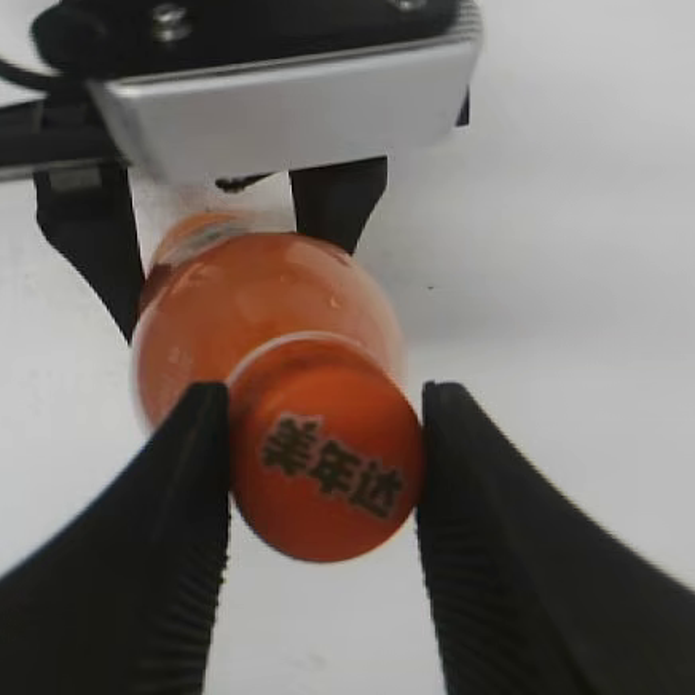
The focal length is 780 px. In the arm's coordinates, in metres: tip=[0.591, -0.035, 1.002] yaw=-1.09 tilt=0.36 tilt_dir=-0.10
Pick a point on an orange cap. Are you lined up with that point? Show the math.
Orange cap: pixel (329, 467)
Going straight down, the gripper lands at: (327, 447)
Offset right in the picture ≈ -0.003 m
Offset up in the picture ≈ 0.001 m
Picture right, in the arm's axes = (cos(yaw), sin(yaw)) = (cos(-1.09), sin(-1.09)) = (0.462, -0.887)
Picture up, in the arm's axes = (-sin(yaw), cos(yaw)) = (0.887, 0.462)
Move = offset right × picture right + offset up × picture up = -0.003 × (0.462, -0.887) + 0.001 × (0.887, 0.462) = (0.000, 0.003) m
New position = tip + move = (0.591, -0.035) + (0.000, 0.003) = (0.591, -0.032) m
Length of the move = √(0.000² + 0.003²) = 0.003 m
Lined up (within 0.02 m)? 0.003 < 0.02, so yes
